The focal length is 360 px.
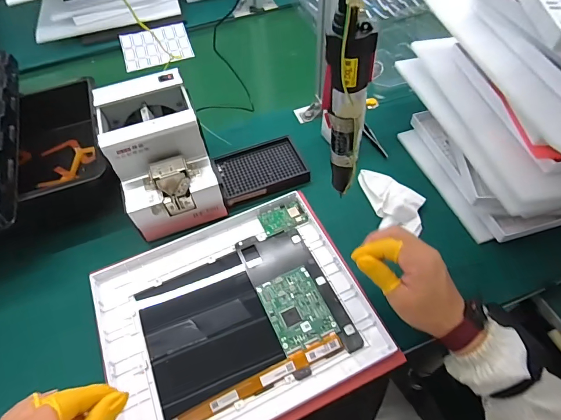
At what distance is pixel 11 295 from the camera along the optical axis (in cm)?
61.4

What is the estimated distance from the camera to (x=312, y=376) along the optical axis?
0.41 meters

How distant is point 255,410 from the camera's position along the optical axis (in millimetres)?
392

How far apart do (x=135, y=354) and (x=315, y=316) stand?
0.714 feet

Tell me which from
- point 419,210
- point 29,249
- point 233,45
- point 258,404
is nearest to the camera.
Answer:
point 258,404

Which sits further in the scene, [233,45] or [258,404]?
[233,45]

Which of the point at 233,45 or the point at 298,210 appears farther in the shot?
the point at 233,45

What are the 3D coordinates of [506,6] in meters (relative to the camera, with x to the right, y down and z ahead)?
(0.259, -0.235, 0.416)

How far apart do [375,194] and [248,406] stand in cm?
32.8

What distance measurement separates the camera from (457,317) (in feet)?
1.20

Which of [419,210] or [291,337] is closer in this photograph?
[291,337]

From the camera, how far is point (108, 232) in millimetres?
731

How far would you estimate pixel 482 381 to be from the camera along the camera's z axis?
0.34m

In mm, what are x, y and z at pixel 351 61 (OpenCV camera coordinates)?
(61, -129, 315)

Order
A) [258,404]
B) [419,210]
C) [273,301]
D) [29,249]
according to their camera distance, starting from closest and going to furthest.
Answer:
[258,404] < [273,301] < [419,210] < [29,249]

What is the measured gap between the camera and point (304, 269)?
46.8 cm

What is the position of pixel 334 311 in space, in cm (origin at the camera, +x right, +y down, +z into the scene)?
(6.6, 12.4, 44.0)

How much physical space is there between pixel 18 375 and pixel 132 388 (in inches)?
11.88

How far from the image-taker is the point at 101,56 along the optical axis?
2.681 feet

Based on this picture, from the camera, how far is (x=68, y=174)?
59.5 cm

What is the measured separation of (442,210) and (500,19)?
0.812 ft

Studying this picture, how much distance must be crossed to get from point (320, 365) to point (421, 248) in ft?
0.57

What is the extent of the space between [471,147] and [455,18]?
182 mm
